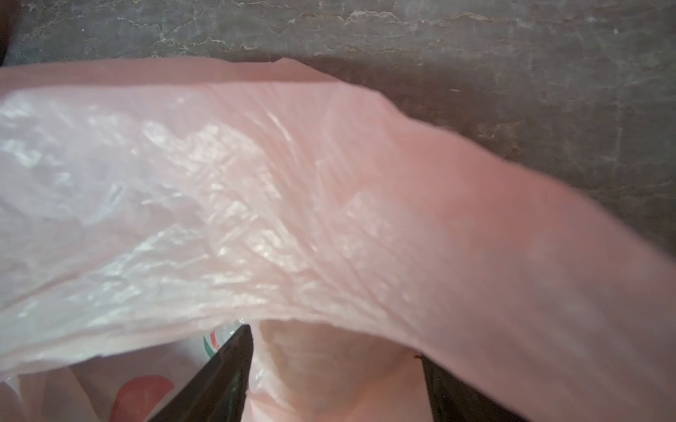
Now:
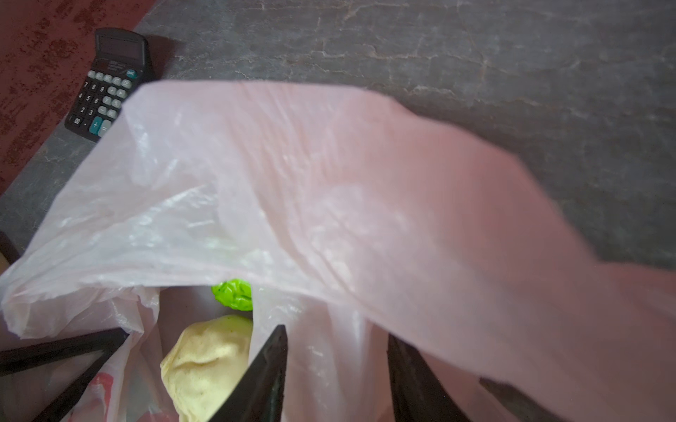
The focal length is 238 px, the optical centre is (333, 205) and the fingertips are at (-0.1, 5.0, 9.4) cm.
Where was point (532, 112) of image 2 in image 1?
[478, 27]
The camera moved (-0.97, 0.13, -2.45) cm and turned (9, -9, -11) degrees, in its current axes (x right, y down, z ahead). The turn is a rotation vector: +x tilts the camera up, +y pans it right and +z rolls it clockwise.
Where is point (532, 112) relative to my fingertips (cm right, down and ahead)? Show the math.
Match in image 1: (478, 27)
Lens distortion: small, but non-square pixels can throw off triangulation
Estimated depth: about 19.6 cm
Right of the camera: about 16.5 cm
Down from the camera: about -7.2 cm
Offset = (right, down, depth) - fingertips = (16.5, -7.2, 19.6) - (-0.1, 5.0, 9.4) = (16.6, -12.2, 10.2) cm
Would closing now pinch that exact spot? no
